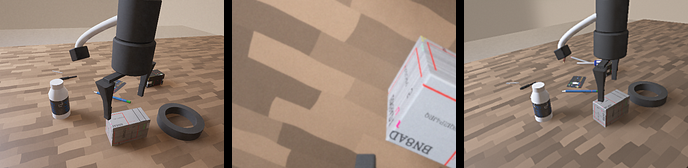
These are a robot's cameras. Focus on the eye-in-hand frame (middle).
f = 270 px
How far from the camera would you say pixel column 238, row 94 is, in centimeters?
21.4 centimeters.

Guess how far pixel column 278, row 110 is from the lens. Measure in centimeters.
21.5 centimeters.

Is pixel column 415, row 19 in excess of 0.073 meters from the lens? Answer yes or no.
Yes.

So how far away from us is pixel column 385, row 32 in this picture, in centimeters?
17.1 centimeters.

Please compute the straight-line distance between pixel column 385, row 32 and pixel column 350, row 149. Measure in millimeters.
101 millimeters.

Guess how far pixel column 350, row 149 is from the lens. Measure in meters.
0.222 meters.

